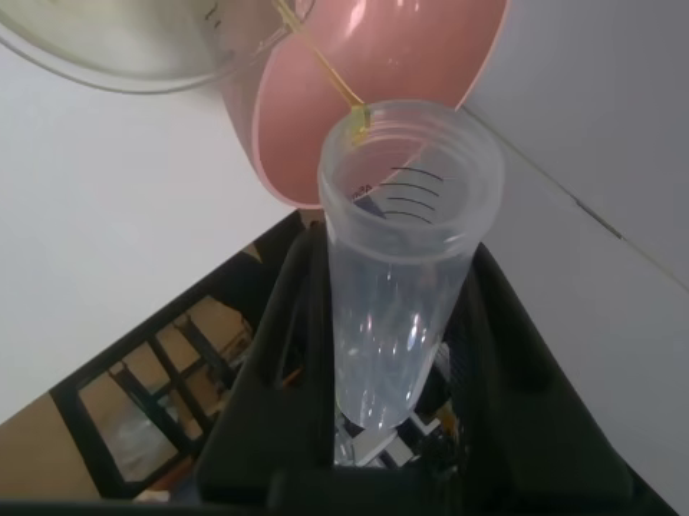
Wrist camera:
How far is the spot at (61, 116) to the spot at (23, 238)? (in inches) Approximately 2.8 inches.
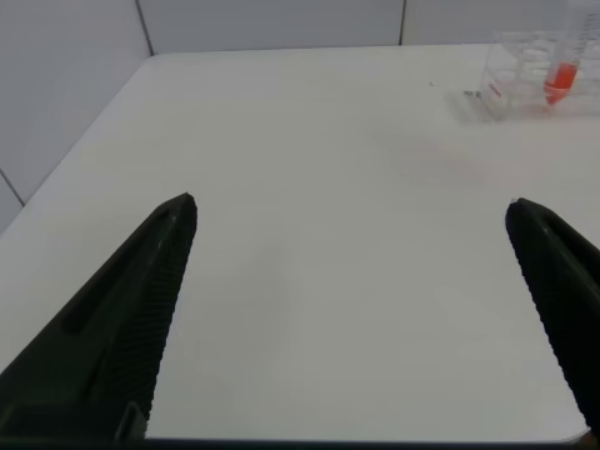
How far is the spot at (309, 176) to the spot at (303, 231)? (in inches) Approximately 2.9 inches.
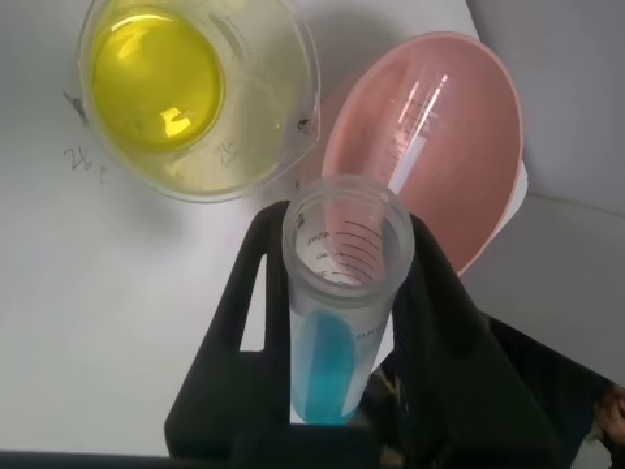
How far is the spot at (569, 26) to the spot at (615, 325)? (in inches) Approximately 15.4 inches.
